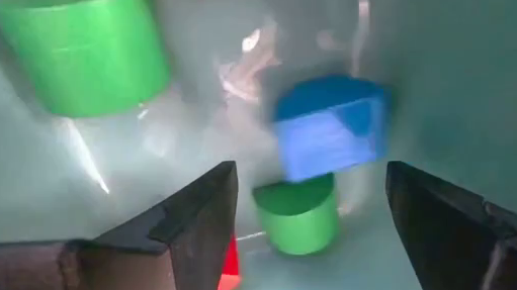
**How far do I shift left or right to line up with the green block at [81, 32]? (in metres) Answer in a sentence.**
The arm's lateral step to align the jaws with the green block at [81, 32] is 0.064 meters left.

**How much up or down, in gripper terms, separates the jaws' aim from the green block at [81, 32]? (in metres) Answer in a sentence.**
From the hand camera's perspective, the green block at [81, 32] is offset from the gripper centerline by 0.046 meters up.

